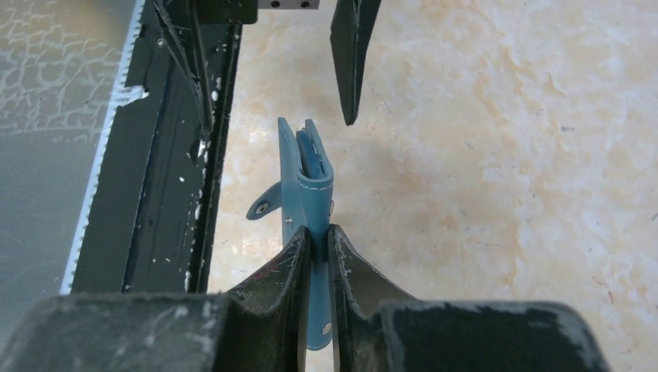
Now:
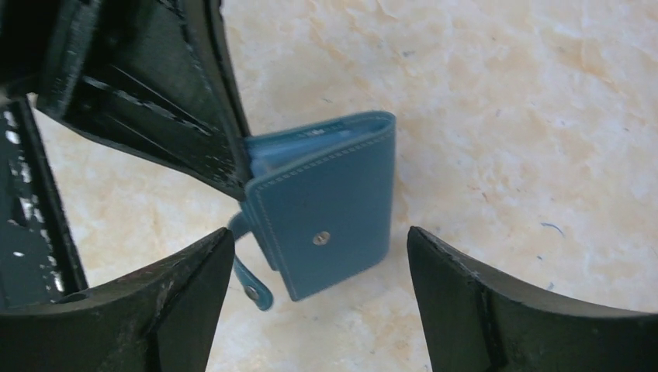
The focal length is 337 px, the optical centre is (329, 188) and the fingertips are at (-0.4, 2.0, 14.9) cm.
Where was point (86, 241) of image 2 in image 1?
[228, 188]
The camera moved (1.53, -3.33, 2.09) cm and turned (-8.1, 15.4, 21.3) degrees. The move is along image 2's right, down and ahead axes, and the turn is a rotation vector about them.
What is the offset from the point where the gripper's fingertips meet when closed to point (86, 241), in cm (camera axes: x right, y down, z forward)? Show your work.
Same point in image 1: (228, 188)
Lens distortion: small
With the camera's turn undone = (228, 188) rotated by (8.1, -15.4, -21.3) degrees = (118, 198)
Disparity in y = 198 − 241 = -43 px
Pixels from centre = 198 − 188 = 10 px
Depth = (focal length × move down − pixels from centre × move ahead) ÷ disparity = (337 × (-3.33) − 10 × 2.09) ÷ (-43) = (-1122.21 − 20.9) ÷ (-43) = -1143.11 ÷ (-43) = 26.6 cm
Right of the camera ≈ -19.5 cm
Down from the camera ≈ 4.2 cm
Offset = (right, down, depth) − fingertips = (-19.5, 4.2, 26.6) − (-0.4, 2.0, 14.9) = (-19.1, 2.2, 11.7) cm
Would the fingertips close on that exact spot? no
